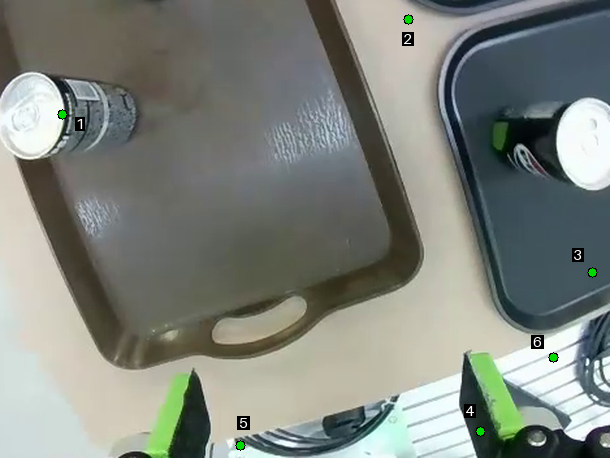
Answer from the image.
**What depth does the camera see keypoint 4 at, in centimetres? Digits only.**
10.5

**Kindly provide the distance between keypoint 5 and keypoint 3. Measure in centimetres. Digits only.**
46.9

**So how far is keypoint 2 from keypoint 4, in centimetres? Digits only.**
31.3

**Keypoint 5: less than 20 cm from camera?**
nope

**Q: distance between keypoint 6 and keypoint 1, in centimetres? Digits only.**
61.7

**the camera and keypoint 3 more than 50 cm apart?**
nope

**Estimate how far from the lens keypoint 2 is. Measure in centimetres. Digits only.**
33.2

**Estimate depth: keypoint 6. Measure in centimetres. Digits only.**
55.8

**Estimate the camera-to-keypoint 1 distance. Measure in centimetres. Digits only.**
24.2

